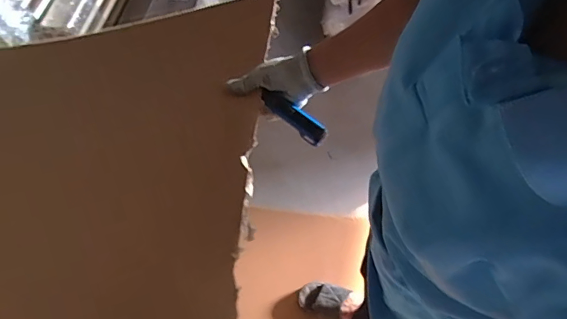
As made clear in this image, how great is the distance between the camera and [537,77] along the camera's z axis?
0.590 ft

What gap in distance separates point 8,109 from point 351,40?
821 millimetres

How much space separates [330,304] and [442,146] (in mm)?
1008

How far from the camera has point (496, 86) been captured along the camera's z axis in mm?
186

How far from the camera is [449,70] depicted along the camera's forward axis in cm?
27.6

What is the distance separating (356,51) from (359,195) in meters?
0.929

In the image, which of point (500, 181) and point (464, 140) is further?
point (464, 140)

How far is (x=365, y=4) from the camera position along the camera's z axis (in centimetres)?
131.3

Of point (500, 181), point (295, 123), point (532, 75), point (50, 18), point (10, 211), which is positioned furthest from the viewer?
point (50, 18)

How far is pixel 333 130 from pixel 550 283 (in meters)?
1.363

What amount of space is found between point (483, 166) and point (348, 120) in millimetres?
1299

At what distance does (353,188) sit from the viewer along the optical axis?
1483 millimetres

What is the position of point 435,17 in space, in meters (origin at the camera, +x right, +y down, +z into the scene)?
(0.104, -0.098, 0.305)

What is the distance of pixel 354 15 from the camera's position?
4.400 feet

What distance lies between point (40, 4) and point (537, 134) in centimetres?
163.7

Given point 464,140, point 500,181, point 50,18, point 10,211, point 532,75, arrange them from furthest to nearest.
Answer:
point 50,18, point 10,211, point 464,140, point 500,181, point 532,75

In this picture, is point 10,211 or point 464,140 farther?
point 10,211

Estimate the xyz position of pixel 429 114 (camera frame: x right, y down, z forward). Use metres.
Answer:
(0.098, -0.030, 0.297)

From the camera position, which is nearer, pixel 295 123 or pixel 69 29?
pixel 295 123

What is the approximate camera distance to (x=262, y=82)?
0.624m

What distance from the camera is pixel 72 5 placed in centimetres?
148.5

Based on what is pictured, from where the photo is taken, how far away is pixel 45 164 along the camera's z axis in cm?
107.7

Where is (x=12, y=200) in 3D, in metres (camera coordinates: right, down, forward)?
(-0.654, 0.099, 1.085)
